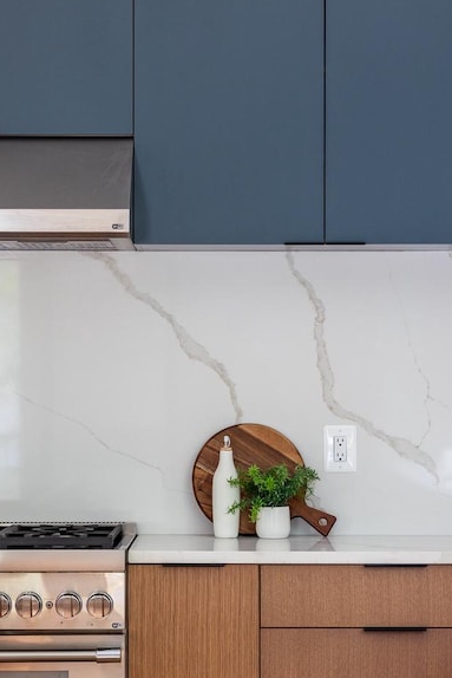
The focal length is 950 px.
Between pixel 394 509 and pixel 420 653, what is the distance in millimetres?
566

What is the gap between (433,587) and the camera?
2.29m

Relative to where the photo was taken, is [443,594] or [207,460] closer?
[443,594]

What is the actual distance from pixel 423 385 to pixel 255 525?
2.13 feet

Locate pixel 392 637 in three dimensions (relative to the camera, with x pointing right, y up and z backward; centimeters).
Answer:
(40, -72, -227)

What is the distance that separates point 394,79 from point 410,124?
12 cm

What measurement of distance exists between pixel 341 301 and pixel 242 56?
755 millimetres

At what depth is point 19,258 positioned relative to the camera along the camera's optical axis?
9.26ft

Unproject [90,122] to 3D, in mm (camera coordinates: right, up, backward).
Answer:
(-353, 562, -2501)

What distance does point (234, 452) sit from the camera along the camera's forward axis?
2.75m

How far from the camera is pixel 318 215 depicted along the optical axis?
2.49m

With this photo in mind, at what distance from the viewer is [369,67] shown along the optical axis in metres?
2.51

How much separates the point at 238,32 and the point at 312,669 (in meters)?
1.63

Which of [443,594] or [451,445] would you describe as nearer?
[443,594]

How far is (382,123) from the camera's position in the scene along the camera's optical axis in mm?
2501

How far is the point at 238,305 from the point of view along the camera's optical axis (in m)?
2.82

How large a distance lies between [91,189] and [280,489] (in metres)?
0.93

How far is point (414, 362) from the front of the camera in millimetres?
2794

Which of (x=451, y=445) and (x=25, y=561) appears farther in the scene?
(x=451, y=445)

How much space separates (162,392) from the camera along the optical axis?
280 centimetres

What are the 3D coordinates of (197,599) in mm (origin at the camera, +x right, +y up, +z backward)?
(-69, -636, -2291)
